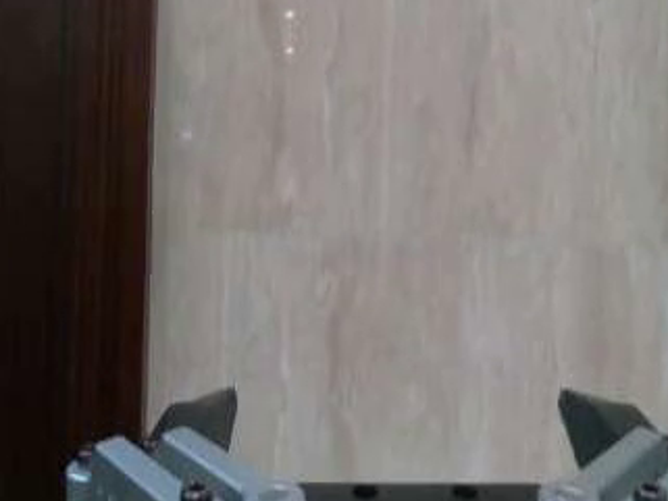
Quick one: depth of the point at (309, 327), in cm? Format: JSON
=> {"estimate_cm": 52.4}
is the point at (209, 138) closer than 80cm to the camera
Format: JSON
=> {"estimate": true}
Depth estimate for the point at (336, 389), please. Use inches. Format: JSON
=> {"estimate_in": 20.7}
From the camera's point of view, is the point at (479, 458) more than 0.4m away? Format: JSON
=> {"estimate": true}
